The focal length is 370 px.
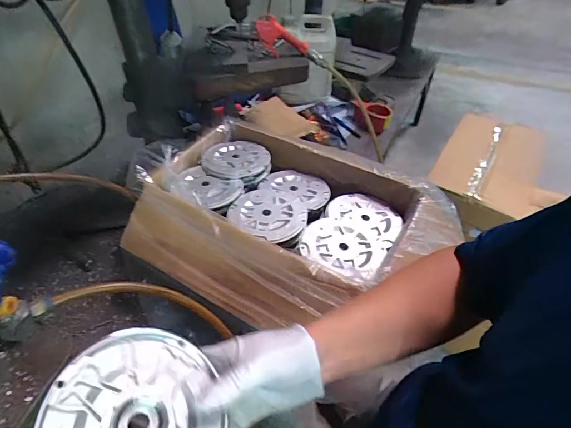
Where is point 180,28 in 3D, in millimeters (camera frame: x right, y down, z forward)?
(-413, -727, 1417)

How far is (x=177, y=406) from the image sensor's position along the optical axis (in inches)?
11.47

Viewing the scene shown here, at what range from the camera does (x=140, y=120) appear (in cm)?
84.9

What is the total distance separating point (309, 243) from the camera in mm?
590

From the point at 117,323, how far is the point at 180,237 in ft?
0.798

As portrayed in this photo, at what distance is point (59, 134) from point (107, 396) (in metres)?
1.184

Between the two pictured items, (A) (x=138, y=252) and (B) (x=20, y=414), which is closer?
(B) (x=20, y=414)

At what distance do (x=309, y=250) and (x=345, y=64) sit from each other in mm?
1044

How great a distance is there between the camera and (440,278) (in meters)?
0.393

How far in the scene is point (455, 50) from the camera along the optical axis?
2501 mm

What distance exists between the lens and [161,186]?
2.121 feet

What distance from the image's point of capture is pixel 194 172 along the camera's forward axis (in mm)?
720

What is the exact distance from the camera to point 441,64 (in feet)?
7.987

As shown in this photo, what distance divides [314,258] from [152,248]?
0.283m

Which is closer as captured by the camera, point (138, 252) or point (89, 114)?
point (138, 252)

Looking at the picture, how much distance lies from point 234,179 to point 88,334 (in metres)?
0.403

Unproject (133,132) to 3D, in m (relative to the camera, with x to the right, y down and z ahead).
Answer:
(-0.370, -0.199, 0.874)

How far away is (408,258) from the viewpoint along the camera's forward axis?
1.752 ft

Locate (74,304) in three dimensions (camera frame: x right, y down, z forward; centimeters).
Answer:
(-42.8, 18.4, 72.0)

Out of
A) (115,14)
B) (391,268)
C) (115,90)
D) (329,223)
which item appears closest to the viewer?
(391,268)

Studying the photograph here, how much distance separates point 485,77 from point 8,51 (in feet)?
8.714

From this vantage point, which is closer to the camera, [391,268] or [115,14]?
[391,268]

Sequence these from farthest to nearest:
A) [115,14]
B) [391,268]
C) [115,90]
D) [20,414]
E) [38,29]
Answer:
[115,90], [38,29], [115,14], [391,268], [20,414]
